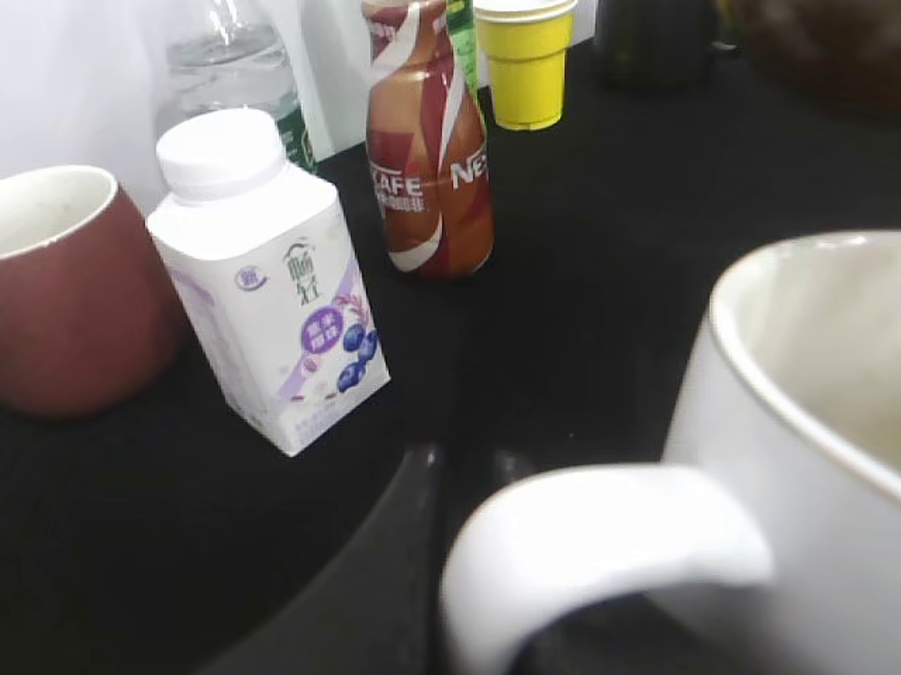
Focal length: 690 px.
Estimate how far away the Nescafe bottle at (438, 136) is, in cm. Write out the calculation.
Real span ≈ 5.7 cm
Edges: (366, 143), (486, 133)
Apparent span = √((486 − 366)² + (143 − 133)²) = 120 px
Depth = focal length × real span ÷ apparent span = 690 × 5.7 ÷ 120 = 32.8 cm
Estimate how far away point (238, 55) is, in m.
0.33
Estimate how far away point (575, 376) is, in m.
0.28
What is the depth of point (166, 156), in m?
0.22
